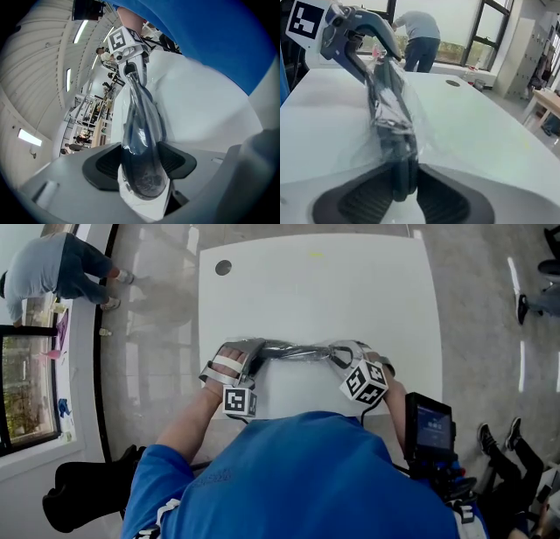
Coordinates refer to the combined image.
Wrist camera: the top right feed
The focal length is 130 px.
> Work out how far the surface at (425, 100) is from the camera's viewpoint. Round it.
33cm
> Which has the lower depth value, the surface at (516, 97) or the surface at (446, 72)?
the surface at (446, 72)
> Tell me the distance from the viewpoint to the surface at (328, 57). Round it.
19cm
